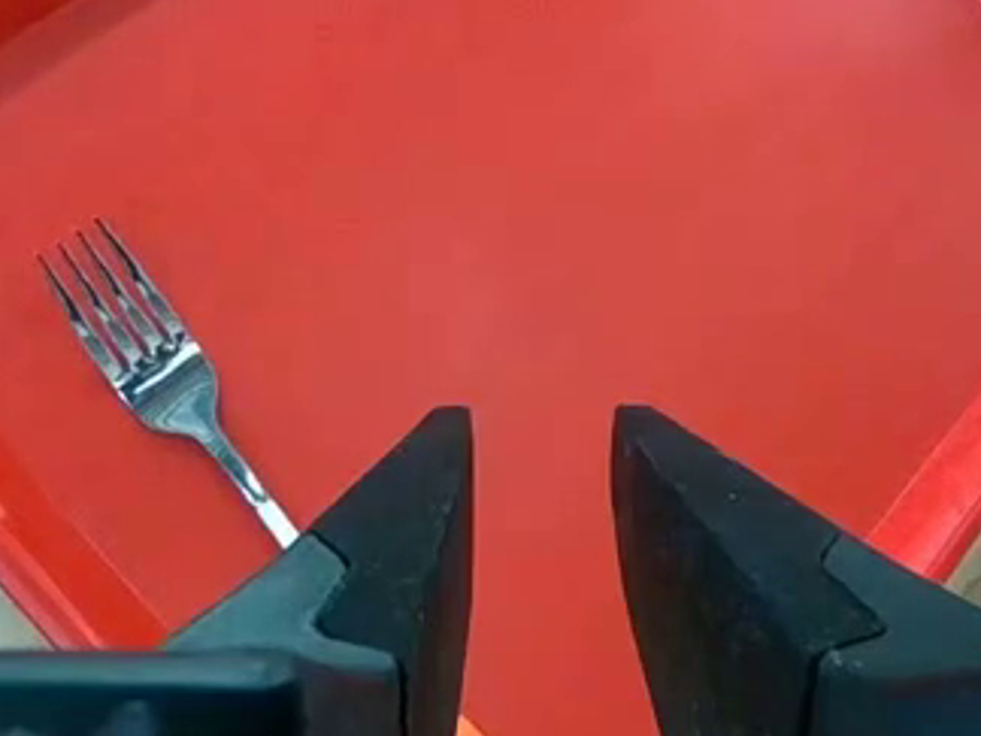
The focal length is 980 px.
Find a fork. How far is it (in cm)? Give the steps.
Position in the image: (131, 331)
Edge pixels: (139, 417), (211, 367)
Span in pixels = √((211 - 139)² + (417 - 367)²) = 88 px
Physical span ≈ 2.5 cm
Depth = focal length · physical span / span in pixels = 980 · 2.5 / 88 = 27.8 cm
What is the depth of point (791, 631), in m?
0.062
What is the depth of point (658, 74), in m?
0.365
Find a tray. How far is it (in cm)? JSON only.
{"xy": [573, 89], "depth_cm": 35.2}
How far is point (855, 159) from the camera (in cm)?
38.9
